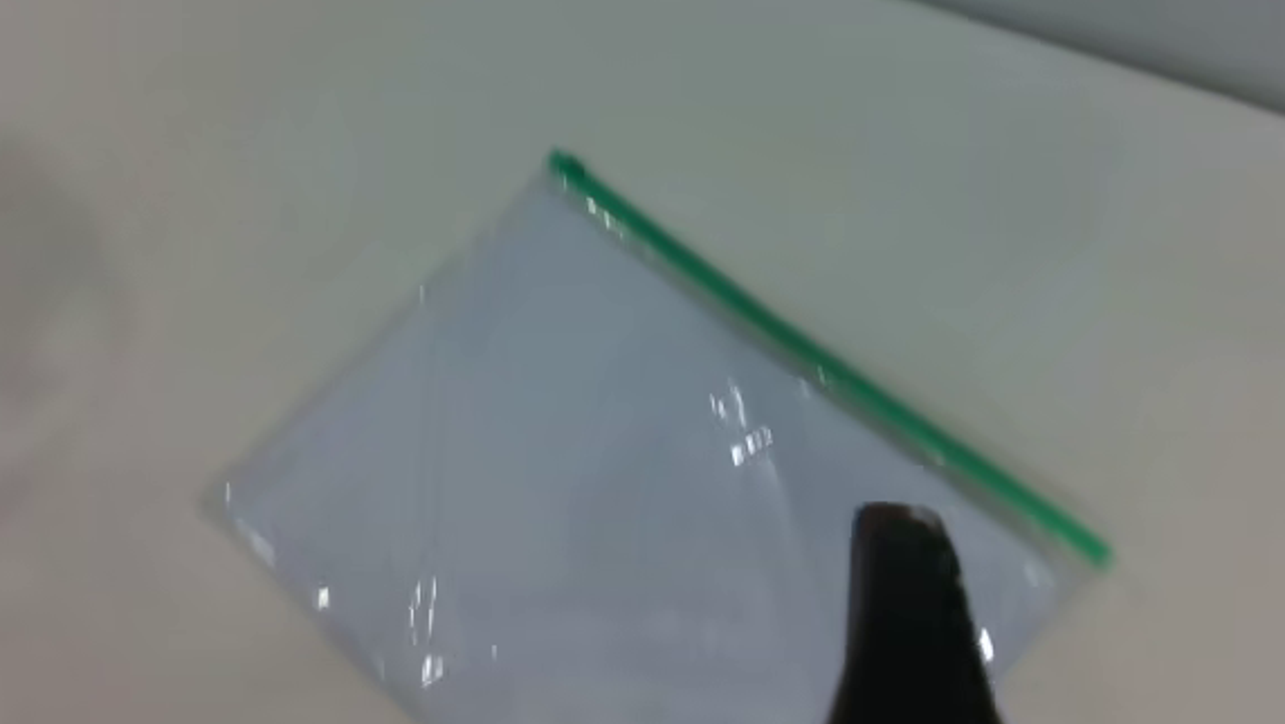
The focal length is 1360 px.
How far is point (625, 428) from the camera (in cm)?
61.0
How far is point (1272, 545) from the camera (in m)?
0.553
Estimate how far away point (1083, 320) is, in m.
0.608
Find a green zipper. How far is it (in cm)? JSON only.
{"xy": [904, 426], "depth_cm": 59.3}
